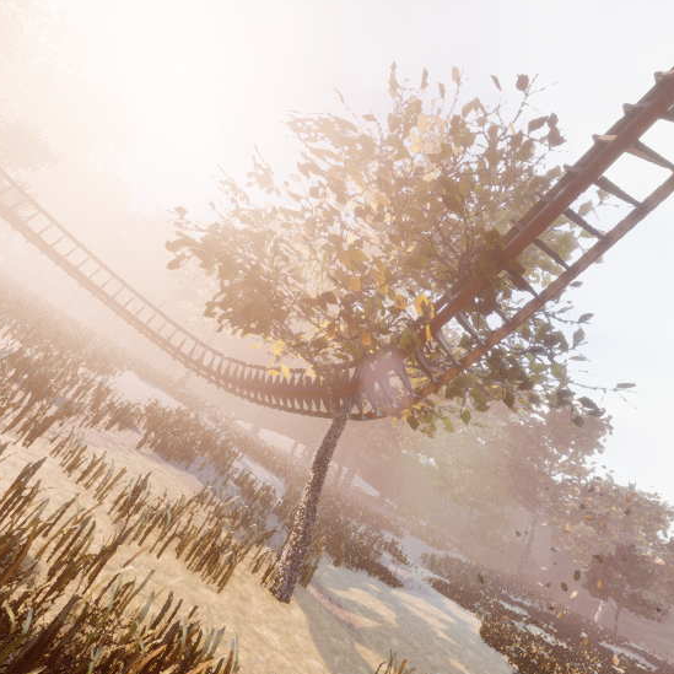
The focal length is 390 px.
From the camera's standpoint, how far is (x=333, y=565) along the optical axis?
22.1m

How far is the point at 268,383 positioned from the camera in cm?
2232

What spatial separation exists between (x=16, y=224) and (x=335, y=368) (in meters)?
21.2

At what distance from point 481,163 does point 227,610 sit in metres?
16.7

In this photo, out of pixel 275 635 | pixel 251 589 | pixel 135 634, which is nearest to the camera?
pixel 135 634

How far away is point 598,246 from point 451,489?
8117cm

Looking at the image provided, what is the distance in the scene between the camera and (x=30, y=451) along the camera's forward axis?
11.3m

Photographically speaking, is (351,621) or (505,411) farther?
(505,411)

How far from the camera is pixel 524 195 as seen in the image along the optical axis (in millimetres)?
13940

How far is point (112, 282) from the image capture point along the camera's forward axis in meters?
78.1

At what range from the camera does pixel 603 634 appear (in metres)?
42.1

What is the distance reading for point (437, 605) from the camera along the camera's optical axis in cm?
2382

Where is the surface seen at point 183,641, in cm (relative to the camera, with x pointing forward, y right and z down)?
(698, -260, 515)

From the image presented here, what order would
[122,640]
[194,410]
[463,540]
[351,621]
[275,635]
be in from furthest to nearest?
[463,540] > [194,410] > [351,621] > [275,635] > [122,640]

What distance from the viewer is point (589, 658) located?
26704 mm

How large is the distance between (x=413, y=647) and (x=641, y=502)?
62.6 m

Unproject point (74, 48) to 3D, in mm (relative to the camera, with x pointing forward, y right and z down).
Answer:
(55655, -38094, -42008)

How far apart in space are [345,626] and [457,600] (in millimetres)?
16662

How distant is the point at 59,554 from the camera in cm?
829

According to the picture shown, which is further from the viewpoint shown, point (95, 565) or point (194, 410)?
point (194, 410)

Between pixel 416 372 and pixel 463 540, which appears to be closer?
pixel 416 372

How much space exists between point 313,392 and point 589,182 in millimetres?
12185

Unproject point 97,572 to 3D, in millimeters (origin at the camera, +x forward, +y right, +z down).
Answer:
(7765, -4544, 4456)
